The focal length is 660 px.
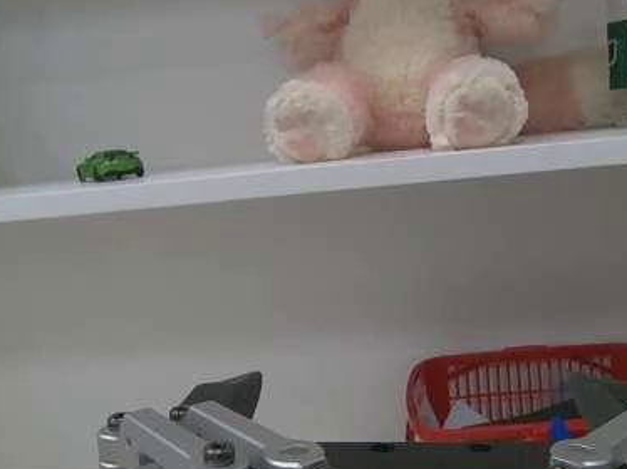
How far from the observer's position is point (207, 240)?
725mm

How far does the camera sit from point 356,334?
2.351 feet

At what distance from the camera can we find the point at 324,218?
70.0 centimetres

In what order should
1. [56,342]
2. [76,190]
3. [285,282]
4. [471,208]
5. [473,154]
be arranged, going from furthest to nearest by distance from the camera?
[56,342]
[285,282]
[471,208]
[76,190]
[473,154]

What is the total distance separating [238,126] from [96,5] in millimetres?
190

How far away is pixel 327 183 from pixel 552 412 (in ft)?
1.197

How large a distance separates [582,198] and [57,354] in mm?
603

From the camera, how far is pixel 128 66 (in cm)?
70.5

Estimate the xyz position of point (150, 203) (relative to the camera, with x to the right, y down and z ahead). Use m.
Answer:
(-0.114, -0.022, 0.478)

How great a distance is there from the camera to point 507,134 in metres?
0.450

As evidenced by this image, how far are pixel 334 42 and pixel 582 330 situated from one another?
1.289 feet

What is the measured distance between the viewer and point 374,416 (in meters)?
0.729

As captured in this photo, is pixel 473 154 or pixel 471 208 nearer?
pixel 473 154

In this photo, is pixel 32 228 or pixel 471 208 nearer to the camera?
pixel 471 208

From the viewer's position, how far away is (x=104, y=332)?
76.5cm

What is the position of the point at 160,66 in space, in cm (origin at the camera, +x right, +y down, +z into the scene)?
(-15.7, -17.4, 70.0)

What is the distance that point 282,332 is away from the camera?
28.74 inches

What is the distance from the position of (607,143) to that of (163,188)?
0.998ft

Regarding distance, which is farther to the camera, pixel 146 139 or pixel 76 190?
pixel 146 139

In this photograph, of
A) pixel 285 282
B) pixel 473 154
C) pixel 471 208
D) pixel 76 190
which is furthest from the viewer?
pixel 285 282

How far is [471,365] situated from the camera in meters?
0.690

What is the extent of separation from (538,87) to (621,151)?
0.184m

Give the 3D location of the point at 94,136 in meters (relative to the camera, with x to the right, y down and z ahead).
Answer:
(-0.230, -0.104, 0.726)
